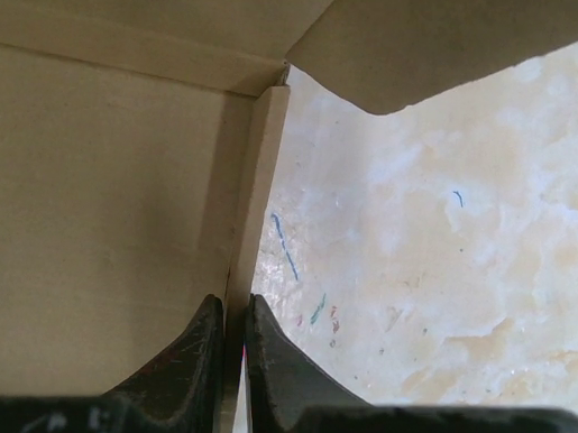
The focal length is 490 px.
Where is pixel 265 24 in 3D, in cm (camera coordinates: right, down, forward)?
(-0.6, -4.5, 11.5)

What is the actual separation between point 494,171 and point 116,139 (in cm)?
13.2

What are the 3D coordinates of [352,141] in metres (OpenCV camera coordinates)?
(0.021, -0.025, 0.168)

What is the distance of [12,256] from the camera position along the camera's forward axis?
0.14 metres

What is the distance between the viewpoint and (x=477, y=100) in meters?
0.18

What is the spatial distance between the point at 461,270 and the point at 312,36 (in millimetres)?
107

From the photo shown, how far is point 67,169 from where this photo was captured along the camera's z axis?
14.2cm

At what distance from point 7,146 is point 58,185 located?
0.72 inches

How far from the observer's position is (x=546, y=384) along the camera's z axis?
0.647 feet

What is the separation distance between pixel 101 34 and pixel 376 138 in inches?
3.65

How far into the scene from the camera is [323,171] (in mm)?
166

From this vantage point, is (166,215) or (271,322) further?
(166,215)

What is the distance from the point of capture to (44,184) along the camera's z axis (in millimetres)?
141

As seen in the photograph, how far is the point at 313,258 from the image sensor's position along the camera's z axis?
6.60 inches

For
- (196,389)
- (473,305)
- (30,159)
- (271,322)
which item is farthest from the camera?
(473,305)

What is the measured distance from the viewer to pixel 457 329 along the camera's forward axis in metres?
0.18

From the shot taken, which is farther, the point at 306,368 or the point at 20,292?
the point at 20,292

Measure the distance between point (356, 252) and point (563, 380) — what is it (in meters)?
0.10

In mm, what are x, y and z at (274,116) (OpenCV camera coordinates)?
(-5, -30, 148)

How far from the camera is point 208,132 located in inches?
5.96

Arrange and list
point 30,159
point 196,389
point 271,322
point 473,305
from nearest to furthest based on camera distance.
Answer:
point 196,389 < point 271,322 < point 30,159 < point 473,305

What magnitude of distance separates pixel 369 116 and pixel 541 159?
0.07 metres

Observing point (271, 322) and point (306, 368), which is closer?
point (306, 368)
